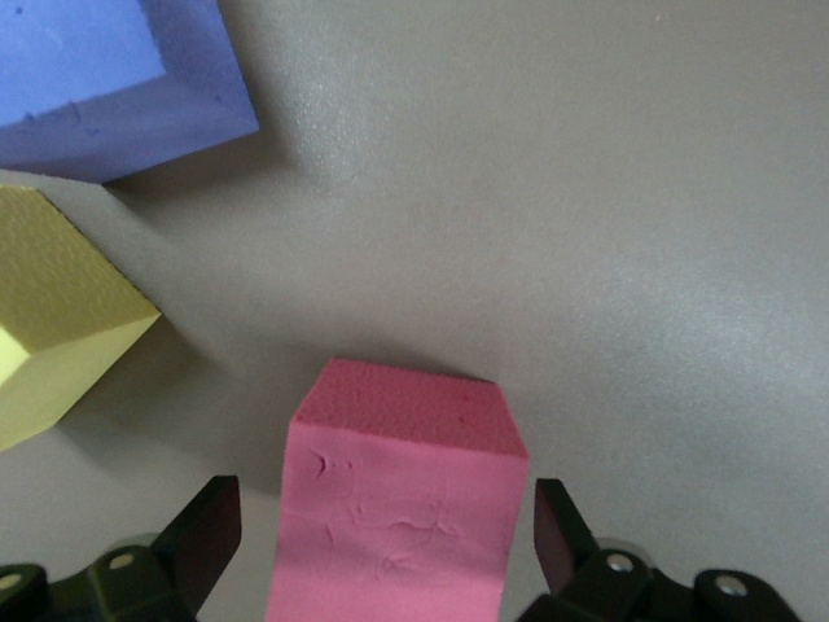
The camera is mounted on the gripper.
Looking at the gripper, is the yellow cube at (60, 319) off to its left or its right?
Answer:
left
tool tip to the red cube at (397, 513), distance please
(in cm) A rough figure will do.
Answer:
5
